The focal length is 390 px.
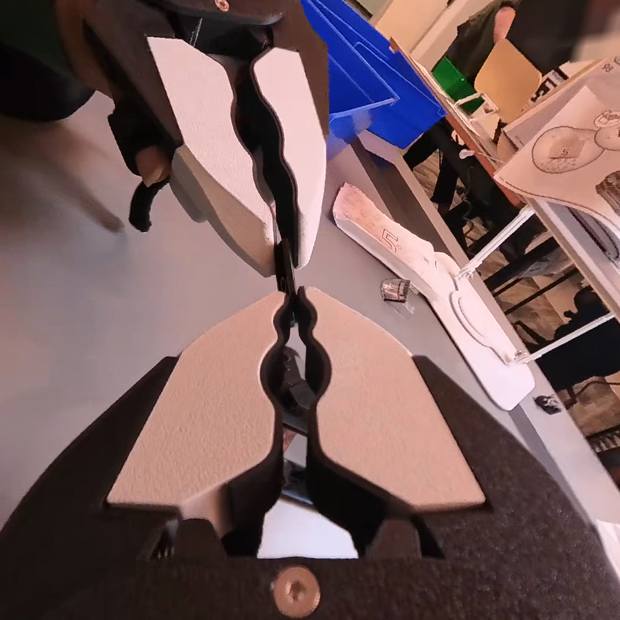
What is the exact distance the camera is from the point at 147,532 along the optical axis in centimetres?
5.8

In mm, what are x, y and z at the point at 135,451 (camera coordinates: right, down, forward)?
(-33, 26, 70)

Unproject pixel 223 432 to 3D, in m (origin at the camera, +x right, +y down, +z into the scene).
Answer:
(-0.017, 0.024, 0.075)

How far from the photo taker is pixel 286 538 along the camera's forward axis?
0.20 m

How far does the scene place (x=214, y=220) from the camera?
0.15 m

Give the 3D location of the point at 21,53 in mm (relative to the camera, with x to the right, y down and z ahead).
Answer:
(-180, -159, 238)

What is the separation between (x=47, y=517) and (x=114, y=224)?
0.704 ft

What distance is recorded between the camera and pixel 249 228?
0.14m

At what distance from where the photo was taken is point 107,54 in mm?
133

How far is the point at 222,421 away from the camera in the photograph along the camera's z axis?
0.254 feet

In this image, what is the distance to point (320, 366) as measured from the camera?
96mm

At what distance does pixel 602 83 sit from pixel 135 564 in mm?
525

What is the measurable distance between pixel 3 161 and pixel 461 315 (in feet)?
1.53

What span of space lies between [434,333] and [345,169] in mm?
263

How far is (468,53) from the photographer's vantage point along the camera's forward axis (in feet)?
7.72

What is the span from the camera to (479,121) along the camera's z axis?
83.08 inches

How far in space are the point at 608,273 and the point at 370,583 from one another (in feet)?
1.40
